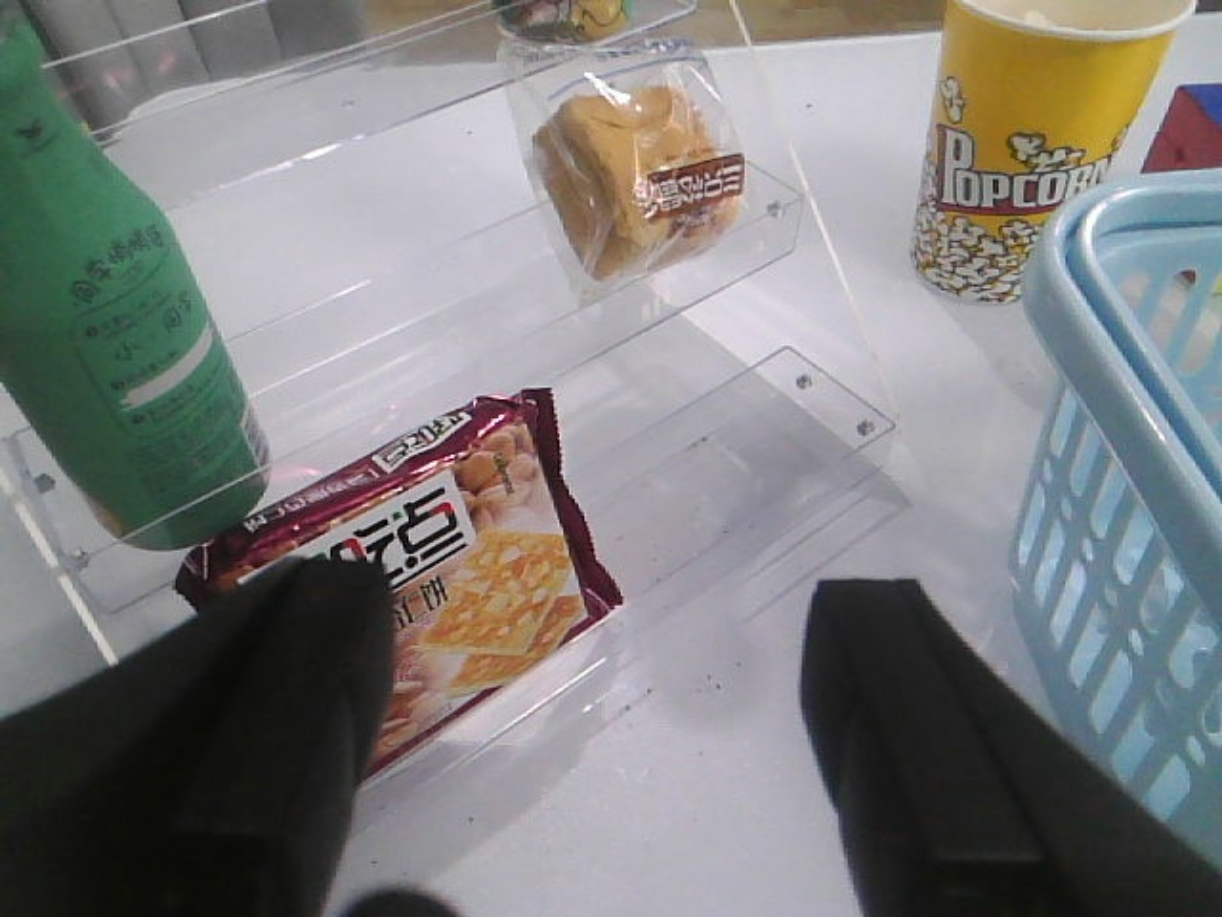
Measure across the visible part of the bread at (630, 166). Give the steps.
Real size ≈ 7.6 cm
Opposite edges: (598, 94), (672, 260)
Apparent size = sqrt((672 - 598)^2 + (260 - 94)^2) = 182 px
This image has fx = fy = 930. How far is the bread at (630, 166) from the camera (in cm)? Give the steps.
Distance from the camera = focal length * real size / apparent size = 930 * 7.6 / 182 = 38.8 cm
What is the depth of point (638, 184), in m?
0.390
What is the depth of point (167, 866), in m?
0.073
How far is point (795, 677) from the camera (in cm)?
41.5
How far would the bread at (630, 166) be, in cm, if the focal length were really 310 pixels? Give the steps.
Distance from the camera = focal length * real size / apparent size = 310 * 7.6 / 182 = 12.9 cm
